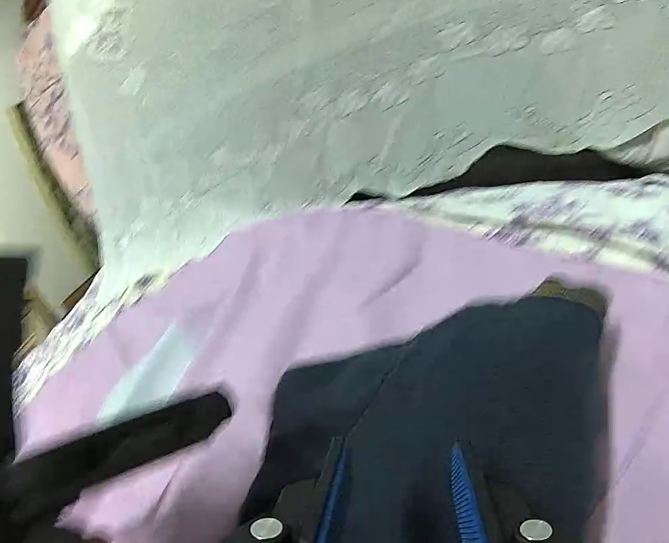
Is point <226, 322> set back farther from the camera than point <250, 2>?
no
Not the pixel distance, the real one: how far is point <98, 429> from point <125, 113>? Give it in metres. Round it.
0.83 metres
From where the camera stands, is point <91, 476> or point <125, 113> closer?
point <91, 476>
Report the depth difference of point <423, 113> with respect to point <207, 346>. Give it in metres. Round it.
0.12 metres
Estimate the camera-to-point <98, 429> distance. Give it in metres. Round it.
0.12 metres
